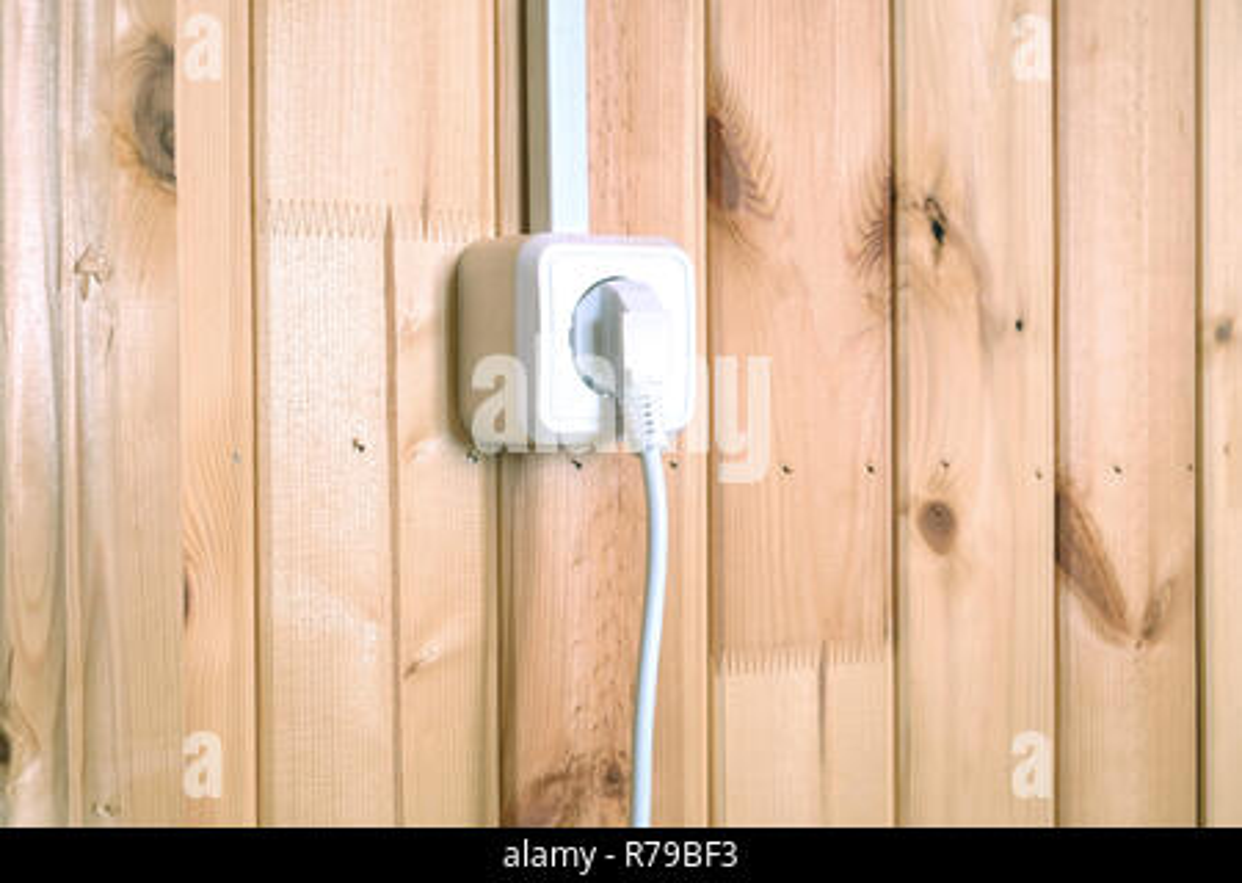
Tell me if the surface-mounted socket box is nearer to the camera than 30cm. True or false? false
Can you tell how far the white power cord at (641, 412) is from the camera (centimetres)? 74.3cm
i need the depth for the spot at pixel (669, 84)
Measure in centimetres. 81.0cm
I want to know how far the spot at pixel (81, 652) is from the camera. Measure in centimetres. 72.2cm
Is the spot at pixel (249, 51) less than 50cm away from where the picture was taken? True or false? false
